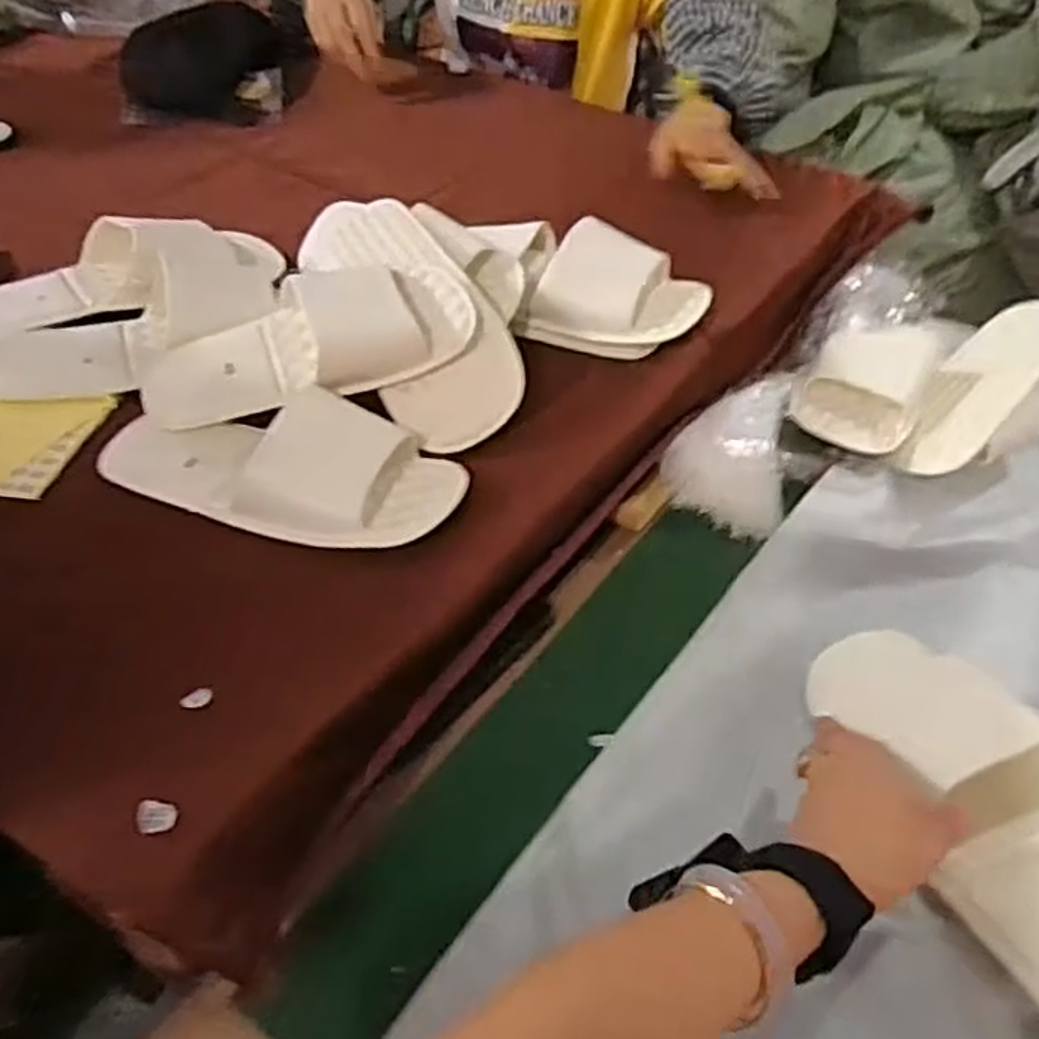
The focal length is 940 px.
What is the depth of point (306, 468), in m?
0.550
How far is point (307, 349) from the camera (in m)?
0.600
